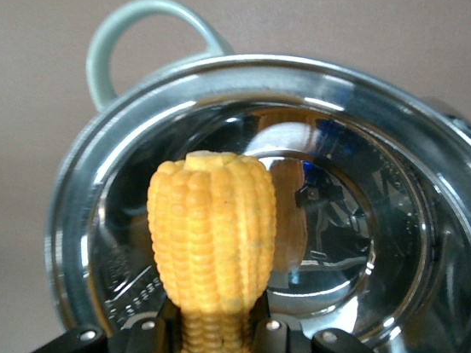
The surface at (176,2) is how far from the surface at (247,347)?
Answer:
253 mm.
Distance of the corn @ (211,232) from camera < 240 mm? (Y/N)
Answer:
Y.
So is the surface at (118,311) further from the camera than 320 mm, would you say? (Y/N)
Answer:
N.
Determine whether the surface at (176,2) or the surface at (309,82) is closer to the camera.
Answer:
The surface at (309,82).
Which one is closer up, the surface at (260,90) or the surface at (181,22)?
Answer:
The surface at (260,90).
